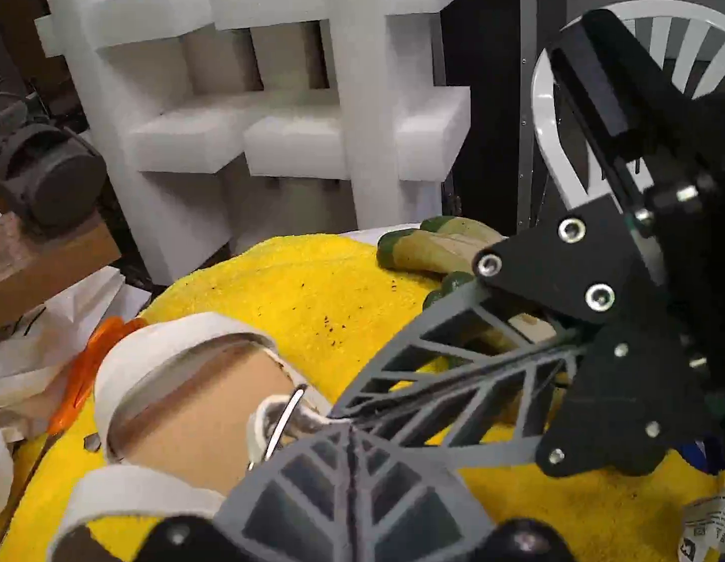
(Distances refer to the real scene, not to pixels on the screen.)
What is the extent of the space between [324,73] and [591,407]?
3.480 ft

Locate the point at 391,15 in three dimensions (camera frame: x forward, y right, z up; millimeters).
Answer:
(707, 44, 389)

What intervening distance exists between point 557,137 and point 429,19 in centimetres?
31.0

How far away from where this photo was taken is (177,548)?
0.07 m

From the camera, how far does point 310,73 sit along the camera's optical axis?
1036 mm

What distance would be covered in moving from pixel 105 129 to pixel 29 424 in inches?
35.02

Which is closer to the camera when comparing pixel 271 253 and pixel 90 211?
pixel 90 211

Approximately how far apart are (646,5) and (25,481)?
1218 mm

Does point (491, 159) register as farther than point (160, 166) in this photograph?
Yes

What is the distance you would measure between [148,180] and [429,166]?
0.64m

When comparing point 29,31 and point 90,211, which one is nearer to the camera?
point 90,211

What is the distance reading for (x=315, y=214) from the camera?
3.905ft

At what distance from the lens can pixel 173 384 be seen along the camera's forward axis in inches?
9.32

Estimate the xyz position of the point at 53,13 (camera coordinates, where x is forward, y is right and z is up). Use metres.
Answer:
(0.862, -0.598, 0.524)

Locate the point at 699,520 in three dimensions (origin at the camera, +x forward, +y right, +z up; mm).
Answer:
(170, 131, -92)

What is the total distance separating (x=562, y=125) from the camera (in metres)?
0.97

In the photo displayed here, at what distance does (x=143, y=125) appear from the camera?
1016 millimetres

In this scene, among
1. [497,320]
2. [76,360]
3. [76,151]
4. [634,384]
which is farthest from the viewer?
[76,360]

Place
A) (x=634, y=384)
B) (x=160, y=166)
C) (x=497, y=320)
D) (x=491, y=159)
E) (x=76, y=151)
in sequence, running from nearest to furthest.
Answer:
(x=634, y=384), (x=497, y=320), (x=76, y=151), (x=160, y=166), (x=491, y=159)

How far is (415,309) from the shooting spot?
0.27 metres

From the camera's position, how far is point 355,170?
0.85 metres

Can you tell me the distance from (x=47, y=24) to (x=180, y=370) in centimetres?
101.3

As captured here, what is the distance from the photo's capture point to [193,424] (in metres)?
0.22
